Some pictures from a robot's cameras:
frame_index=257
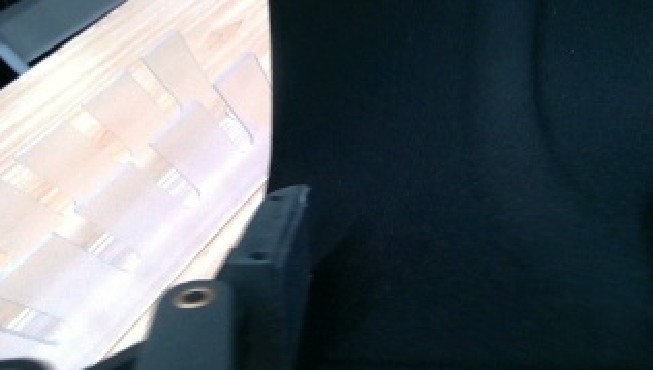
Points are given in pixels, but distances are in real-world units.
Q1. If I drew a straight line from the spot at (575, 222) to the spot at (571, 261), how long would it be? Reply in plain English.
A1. Measured in 3D, the distance from the spot at (575, 222) to the spot at (571, 261) is 0.9 centimeters.

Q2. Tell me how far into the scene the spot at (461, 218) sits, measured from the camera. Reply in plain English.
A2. From the lens, the spot at (461, 218) is about 10.7 centimeters away.

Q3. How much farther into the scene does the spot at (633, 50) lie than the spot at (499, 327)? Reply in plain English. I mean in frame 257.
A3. The camera's distance to the spot at (633, 50) is greater than its distance to the spot at (499, 327) by 4.3 centimeters.

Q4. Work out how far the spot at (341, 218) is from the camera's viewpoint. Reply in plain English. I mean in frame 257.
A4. The depth of the spot at (341, 218) is 12.9 centimeters.

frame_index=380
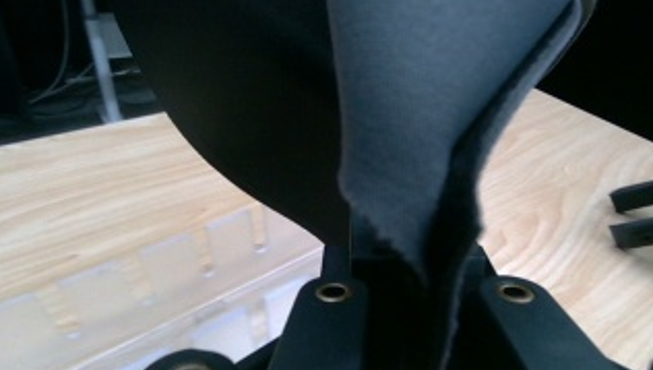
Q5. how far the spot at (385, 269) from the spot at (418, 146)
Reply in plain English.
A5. Between the spot at (385, 269) and the spot at (418, 146), the distance is 2.7 centimeters.

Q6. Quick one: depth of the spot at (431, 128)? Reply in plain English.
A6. The spot at (431, 128) sits 7.0 centimeters from the camera.

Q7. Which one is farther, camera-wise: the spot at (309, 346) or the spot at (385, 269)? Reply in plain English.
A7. Of the pair the spot at (309, 346) and the spot at (385, 269), the one farther out is the spot at (385, 269).

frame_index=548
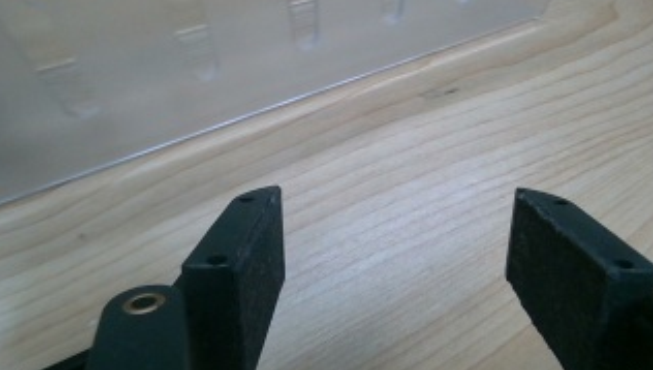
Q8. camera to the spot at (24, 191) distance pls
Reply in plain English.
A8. The estimated depth of the spot at (24, 191) from the camera is 20.0 centimeters.

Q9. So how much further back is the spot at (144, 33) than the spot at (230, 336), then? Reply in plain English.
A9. The distance from the camera to the spot at (144, 33) exceeds that to the spot at (230, 336) by 10.2 centimeters.

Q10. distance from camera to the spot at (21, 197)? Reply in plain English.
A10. As far as I can tell, the spot at (21, 197) is 20.1 centimeters from the camera.

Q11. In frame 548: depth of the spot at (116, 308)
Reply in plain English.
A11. From where the picture was taken, the spot at (116, 308) is about 6.8 centimeters away.

